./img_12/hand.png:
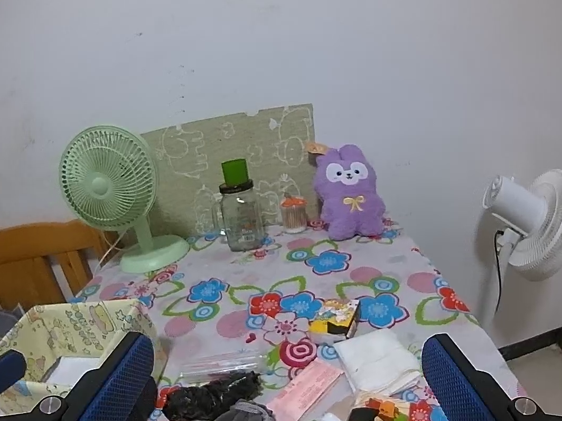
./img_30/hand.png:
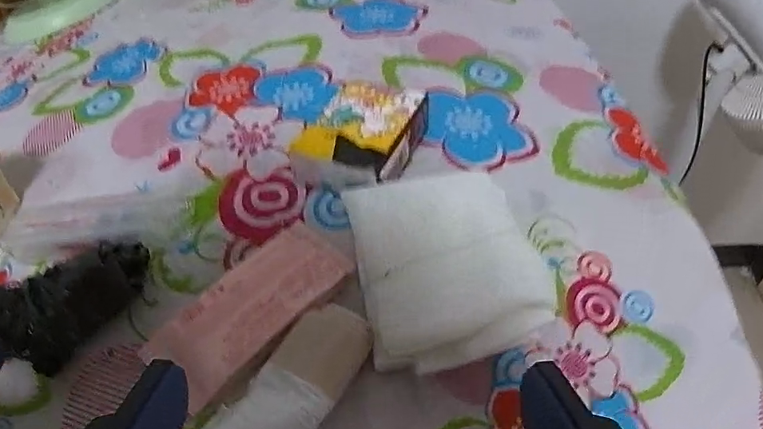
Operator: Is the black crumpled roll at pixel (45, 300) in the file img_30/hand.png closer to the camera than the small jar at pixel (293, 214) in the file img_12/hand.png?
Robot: Yes.
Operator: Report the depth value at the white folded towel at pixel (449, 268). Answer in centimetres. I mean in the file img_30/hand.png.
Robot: 18
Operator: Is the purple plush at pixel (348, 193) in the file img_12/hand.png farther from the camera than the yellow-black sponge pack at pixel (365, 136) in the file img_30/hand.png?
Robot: Yes.
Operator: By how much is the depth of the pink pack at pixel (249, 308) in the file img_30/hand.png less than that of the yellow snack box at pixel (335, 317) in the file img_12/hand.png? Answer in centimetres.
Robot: 21
